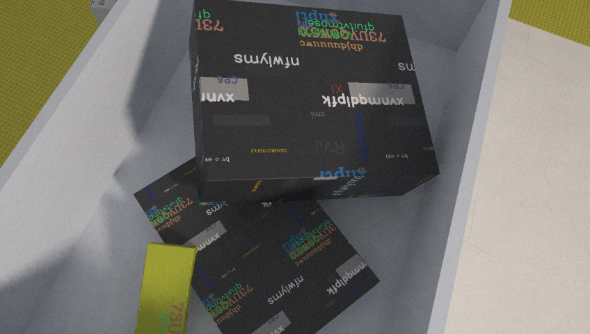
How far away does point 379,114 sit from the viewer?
1.679 feet

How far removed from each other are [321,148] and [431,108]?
0.243 metres

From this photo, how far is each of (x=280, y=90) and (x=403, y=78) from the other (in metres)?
0.155

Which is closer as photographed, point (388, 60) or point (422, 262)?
point (422, 262)

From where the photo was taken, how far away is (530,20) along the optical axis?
1.711 meters

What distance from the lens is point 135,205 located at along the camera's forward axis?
1.858 feet

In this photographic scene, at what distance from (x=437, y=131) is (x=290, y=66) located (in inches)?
9.54

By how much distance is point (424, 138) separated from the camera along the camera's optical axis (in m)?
0.518

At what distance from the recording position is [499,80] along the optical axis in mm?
672

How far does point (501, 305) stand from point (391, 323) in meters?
0.143

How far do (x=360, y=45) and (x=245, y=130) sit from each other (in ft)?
0.601

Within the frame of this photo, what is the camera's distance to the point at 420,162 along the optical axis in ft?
1.656

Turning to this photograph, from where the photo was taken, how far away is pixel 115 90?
51.7cm

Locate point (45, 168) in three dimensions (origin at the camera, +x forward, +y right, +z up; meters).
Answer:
(0.441, -0.241, -0.001)

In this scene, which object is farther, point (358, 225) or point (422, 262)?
point (358, 225)

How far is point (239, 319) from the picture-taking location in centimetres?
48.4

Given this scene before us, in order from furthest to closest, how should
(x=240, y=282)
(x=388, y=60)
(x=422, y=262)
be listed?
(x=388, y=60) > (x=240, y=282) > (x=422, y=262)

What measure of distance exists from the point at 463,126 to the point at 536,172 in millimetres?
208

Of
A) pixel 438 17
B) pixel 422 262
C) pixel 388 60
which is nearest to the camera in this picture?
pixel 422 262

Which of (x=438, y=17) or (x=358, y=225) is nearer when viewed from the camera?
(x=358, y=225)

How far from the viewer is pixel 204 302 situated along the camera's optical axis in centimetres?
48.9

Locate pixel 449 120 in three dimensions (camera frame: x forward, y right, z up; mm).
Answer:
(563, 191, 58)

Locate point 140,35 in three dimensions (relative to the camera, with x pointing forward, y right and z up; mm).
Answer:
(530, -179, 152)
